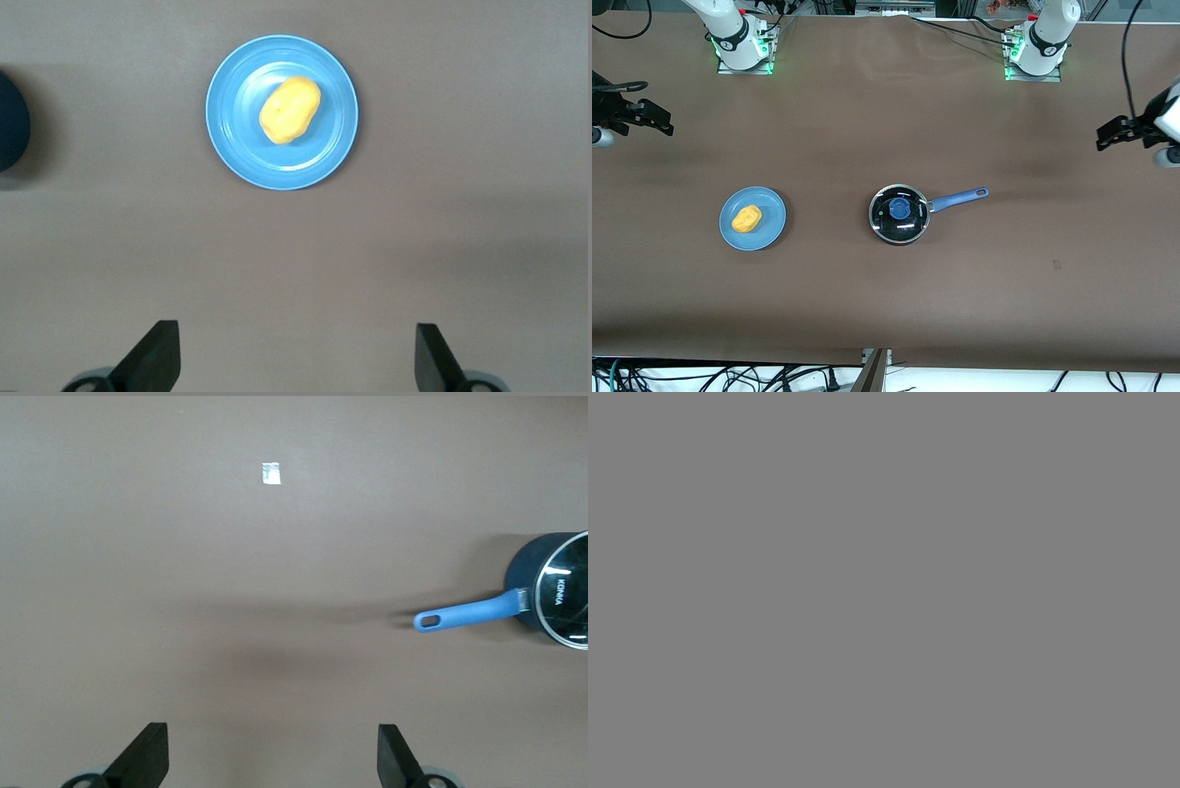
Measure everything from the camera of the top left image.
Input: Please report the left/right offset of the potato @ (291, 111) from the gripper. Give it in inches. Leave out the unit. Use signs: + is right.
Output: -1.2
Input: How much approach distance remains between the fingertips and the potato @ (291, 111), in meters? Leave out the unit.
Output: 0.342
